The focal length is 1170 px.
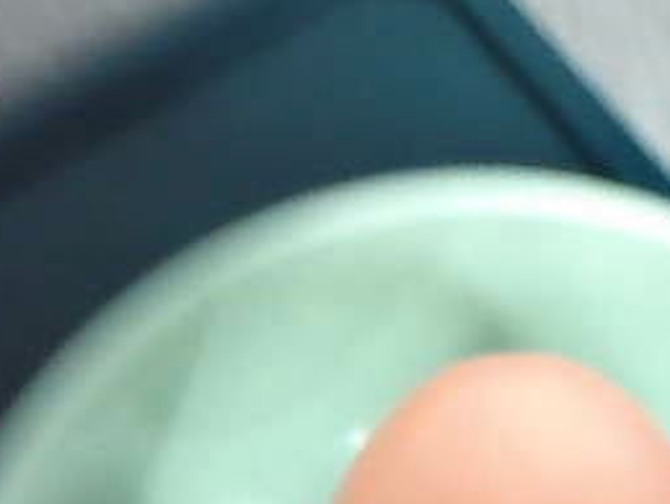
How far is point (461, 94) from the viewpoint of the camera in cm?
23.8

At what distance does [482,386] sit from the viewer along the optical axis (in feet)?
0.395

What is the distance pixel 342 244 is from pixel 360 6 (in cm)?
9.3

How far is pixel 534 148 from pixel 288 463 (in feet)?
0.276

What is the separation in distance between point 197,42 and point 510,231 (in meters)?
0.098

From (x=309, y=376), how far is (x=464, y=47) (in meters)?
0.091

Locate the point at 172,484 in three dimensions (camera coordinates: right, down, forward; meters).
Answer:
(-0.023, 0.034, 0.175)

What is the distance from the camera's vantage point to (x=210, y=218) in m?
0.230

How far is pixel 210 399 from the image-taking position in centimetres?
17.4

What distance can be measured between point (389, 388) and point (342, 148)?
0.203 feet

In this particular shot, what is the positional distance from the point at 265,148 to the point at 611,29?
0.077 meters

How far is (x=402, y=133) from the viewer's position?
0.235 meters

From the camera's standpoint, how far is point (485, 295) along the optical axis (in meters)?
0.177

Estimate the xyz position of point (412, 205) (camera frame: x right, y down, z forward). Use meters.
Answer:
(0.011, -0.007, 0.166)

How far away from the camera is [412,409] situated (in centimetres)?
12.4

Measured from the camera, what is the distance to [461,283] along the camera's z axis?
0.576ft

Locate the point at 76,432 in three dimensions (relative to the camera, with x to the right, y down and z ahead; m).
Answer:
(-0.033, 0.024, 0.160)

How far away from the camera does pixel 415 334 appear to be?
18.3cm
